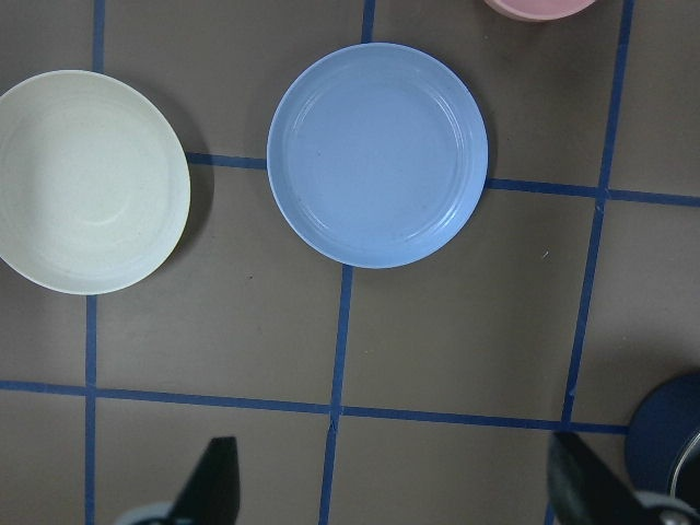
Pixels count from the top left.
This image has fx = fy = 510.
farther from lens, the surface at (611, 496) or the surface at (508, 121)	surface at (508, 121)
est. distance the surface at (31, 237) to the surface at (13, 348) (centimeters)	11.7
depth to the surface at (13, 348) (centimeters)	50.6
